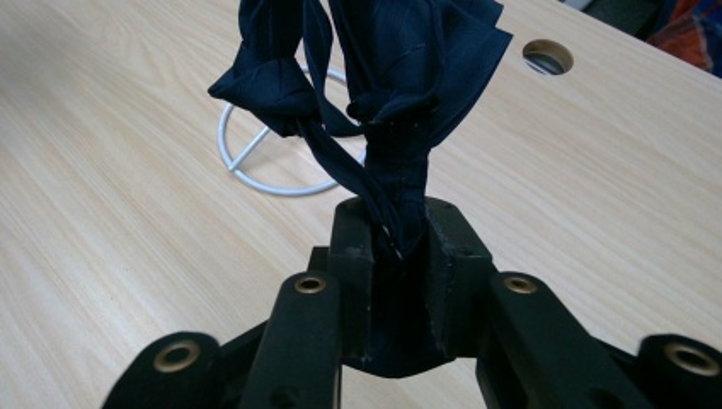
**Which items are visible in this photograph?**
Dark blue fabric, black gripper, white wire ring, wooden table, orange-red item

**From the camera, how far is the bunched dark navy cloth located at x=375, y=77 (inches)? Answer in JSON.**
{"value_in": 3.3}

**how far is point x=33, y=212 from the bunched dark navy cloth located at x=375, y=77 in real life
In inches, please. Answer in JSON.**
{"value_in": 13.4}

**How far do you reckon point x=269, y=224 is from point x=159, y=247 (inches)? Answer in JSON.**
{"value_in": 3.3}

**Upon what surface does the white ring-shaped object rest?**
The white ring-shaped object rests on the light wooden table.

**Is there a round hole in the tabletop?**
Yes, there is.

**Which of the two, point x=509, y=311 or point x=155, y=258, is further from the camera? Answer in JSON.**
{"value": "point x=155, y=258"}

